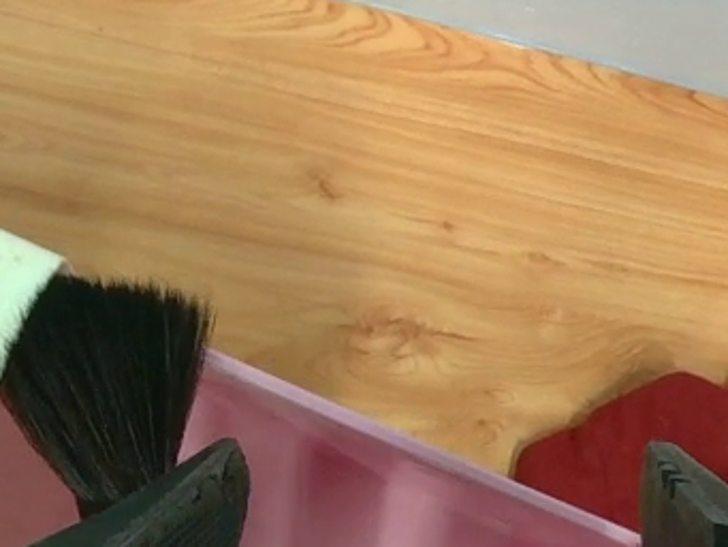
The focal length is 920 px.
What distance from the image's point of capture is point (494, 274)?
410mm

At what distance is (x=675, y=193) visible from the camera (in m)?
0.433

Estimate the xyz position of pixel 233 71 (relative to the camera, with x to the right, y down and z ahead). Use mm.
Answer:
(-54, -86, 412)

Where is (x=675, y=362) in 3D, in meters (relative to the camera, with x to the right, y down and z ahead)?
(0.146, 0.041, 0.415)

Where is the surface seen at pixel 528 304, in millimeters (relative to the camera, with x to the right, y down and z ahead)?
(75, 14, 410)

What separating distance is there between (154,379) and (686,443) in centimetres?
30.6

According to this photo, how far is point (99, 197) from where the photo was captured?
39.2 cm

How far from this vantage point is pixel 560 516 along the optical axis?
158 mm

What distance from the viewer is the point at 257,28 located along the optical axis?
418mm

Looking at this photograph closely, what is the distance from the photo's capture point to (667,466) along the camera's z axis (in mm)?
123

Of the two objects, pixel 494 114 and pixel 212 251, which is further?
pixel 494 114

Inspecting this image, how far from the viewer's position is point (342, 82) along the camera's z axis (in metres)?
0.419

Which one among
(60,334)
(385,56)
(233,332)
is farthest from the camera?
(385,56)

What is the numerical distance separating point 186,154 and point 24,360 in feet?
0.873

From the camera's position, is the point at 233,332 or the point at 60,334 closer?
the point at 60,334

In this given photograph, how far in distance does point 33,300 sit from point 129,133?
26.6 centimetres

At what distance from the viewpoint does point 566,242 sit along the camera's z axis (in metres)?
0.419

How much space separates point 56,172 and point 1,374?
264 millimetres

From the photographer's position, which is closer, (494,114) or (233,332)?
(233,332)

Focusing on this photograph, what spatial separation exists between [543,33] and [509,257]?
10.5cm

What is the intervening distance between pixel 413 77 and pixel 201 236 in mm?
119

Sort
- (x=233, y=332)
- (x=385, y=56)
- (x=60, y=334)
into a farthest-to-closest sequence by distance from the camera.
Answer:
1. (x=385, y=56)
2. (x=233, y=332)
3. (x=60, y=334)

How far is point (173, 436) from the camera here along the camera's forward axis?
0.502ft
